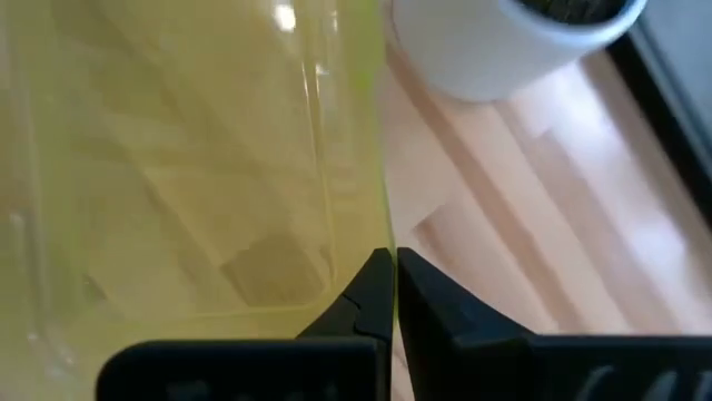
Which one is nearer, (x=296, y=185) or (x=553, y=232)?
(x=296, y=185)

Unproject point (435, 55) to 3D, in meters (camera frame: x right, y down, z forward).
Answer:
(0.038, -0.076, 0.187)

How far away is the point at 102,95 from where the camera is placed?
0.534 ft

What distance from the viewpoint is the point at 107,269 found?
0.525 feet

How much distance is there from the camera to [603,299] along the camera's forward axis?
0.231 meters

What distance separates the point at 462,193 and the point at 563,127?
0.279 feet

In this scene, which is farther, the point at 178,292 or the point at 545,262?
the point at 545,262

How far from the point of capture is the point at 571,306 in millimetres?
224

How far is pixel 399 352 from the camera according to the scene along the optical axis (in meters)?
0.194

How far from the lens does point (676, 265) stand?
248mm

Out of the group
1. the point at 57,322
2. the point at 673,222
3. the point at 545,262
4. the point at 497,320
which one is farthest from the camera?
the point at 673,222

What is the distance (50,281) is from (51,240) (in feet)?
0.059

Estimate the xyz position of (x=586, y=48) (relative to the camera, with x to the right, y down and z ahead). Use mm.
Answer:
(93, -63, 147)

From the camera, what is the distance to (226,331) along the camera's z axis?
172 millimetres

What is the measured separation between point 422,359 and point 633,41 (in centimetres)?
26.4

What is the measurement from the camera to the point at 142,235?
0.540ft

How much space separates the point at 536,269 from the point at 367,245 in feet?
0.357
